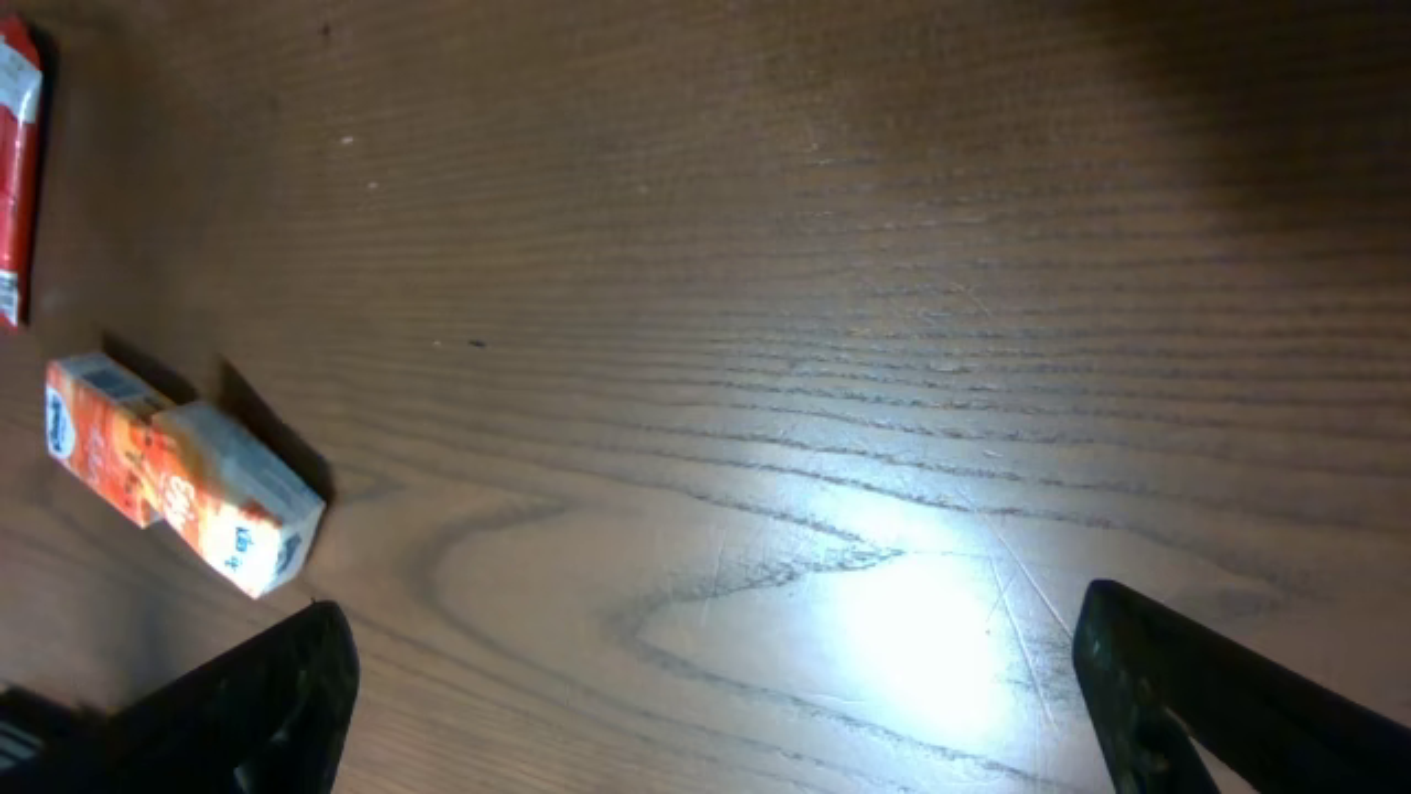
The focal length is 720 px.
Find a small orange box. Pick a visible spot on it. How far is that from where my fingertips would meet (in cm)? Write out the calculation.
Where the fingertips would meet: at (697, 656), depth ≈ 9.5 cm
Small orange box: at (100, 400), depth ≈ 31.5 cm
Forward = object depth − fingertip depth = 31.5 − 9.5 = 22.0 cm
Right of the fingertips ≈ -26.6 cm
Down from the fingertips ≈ -3.2 cm
Straight-line distance = √(forward² + right² + down²) = √(22.0² + (-26.6)² + (-3.2)²) = 34.7 cm
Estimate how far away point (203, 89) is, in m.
0.268
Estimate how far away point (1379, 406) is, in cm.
14.5
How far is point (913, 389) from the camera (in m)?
0.185
